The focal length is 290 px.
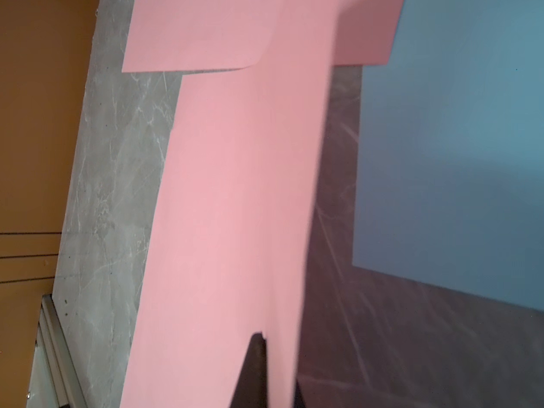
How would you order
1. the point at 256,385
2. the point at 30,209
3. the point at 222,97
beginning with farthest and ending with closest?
the point at 30,209, the point at 222,97, the point at 256,385

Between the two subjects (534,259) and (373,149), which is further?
(373,149)

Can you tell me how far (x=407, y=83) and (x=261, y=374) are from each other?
96mm

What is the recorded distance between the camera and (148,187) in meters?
0.24

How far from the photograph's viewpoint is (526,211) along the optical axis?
7.8cm

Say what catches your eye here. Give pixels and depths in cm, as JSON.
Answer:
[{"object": "counter", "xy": [112, 155], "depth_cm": 30.7}]

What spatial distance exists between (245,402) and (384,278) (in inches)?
2.31

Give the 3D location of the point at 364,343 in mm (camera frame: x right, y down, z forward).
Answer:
(32, 46, 106)

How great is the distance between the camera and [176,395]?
0.19m

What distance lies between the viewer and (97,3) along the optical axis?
419 mm

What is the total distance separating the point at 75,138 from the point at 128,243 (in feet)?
0.96

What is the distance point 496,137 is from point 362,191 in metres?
0.04

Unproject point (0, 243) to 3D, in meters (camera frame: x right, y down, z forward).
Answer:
(-0.405, 0.054, 0.431)

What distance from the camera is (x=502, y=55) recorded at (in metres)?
0.08

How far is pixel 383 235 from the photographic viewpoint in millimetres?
103

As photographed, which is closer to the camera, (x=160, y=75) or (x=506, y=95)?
(x=506, y=95)

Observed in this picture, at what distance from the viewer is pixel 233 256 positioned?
156 mm

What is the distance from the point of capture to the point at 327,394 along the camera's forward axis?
115 millimetres
